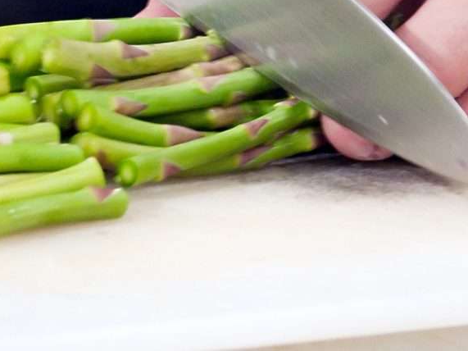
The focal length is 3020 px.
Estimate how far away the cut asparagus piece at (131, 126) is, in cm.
83.8
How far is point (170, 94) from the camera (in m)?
0.852
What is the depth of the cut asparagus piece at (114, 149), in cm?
83.3
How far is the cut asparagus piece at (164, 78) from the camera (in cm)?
86.5
